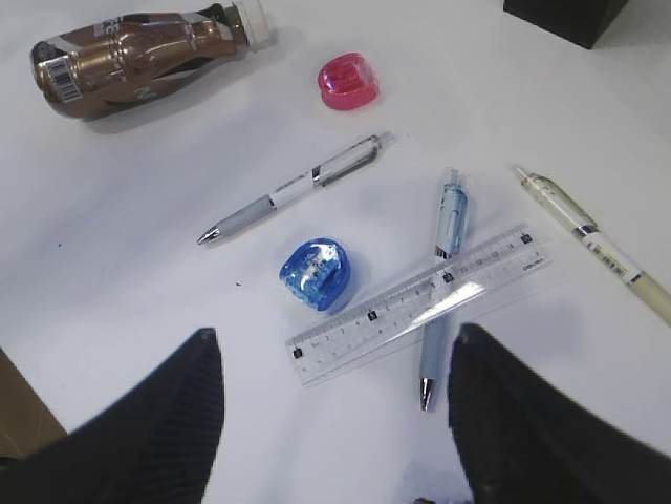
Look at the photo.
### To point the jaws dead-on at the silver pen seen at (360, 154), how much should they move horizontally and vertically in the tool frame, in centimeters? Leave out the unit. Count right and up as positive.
2.3, -2.3

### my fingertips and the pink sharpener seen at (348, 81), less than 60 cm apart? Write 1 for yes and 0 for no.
1

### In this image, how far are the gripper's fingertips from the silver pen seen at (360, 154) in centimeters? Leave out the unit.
24.0

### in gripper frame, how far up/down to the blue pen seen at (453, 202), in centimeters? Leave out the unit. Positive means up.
-4.3

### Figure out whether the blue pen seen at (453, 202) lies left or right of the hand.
right

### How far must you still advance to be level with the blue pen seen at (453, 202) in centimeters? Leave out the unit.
19.9

